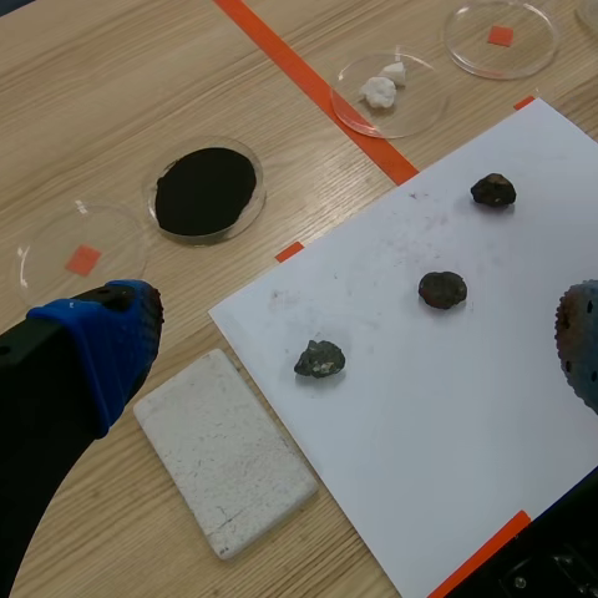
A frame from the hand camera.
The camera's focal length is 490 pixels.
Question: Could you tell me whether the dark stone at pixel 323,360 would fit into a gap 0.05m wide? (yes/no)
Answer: Yes

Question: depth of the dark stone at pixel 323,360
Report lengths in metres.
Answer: 0.280m

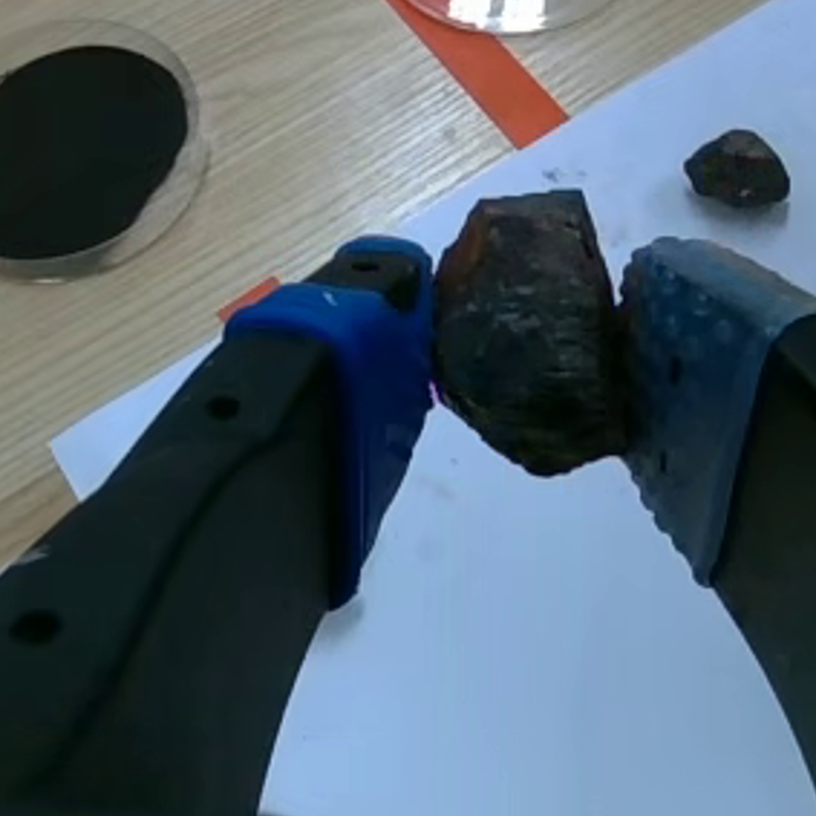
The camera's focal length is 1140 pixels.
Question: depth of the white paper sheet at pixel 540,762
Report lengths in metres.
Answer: 0.264m

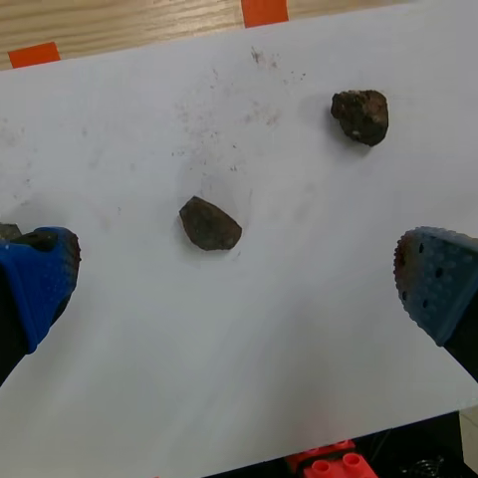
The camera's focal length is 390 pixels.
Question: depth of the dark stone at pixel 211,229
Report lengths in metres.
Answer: 0.168m

